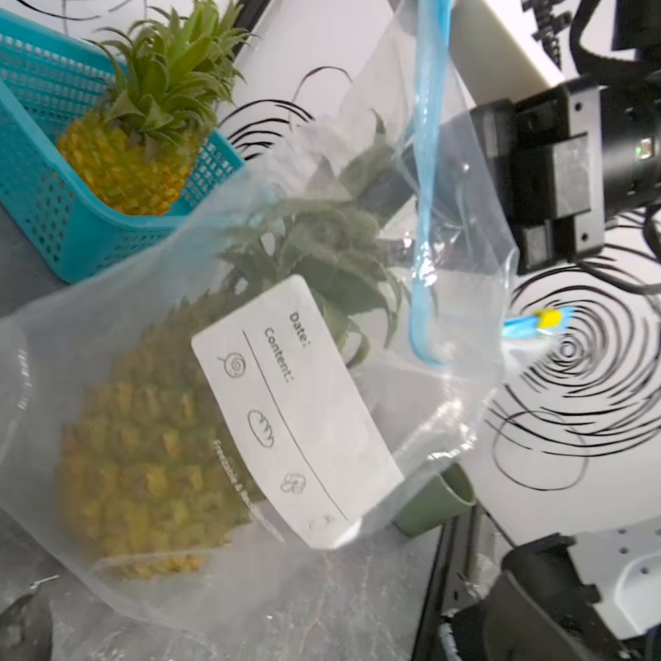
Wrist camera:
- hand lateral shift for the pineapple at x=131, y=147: left: 10.6 centimetres
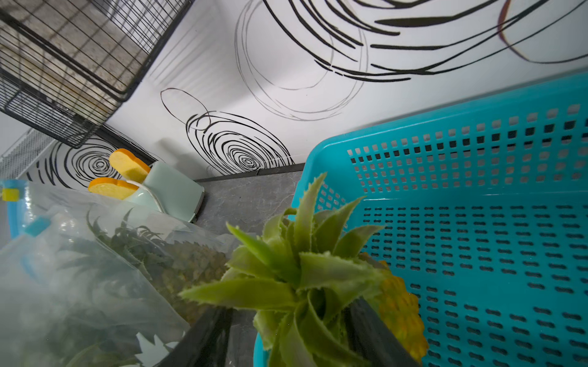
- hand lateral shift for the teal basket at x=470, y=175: right: 20.1 centimetres
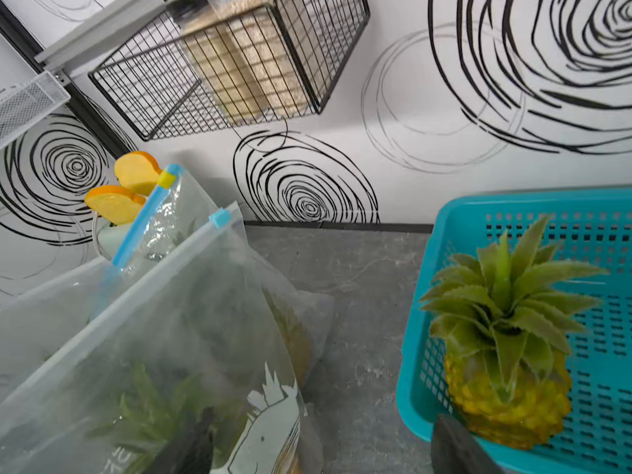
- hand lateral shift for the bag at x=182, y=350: left: 10.2 centimetres
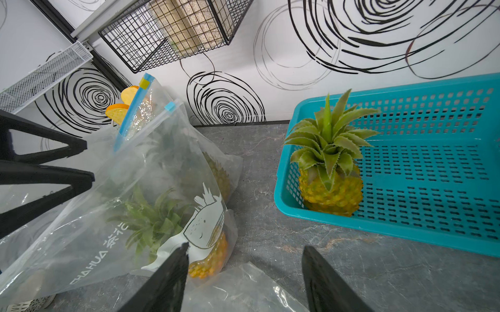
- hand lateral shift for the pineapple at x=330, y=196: right: 12.7 centimetres
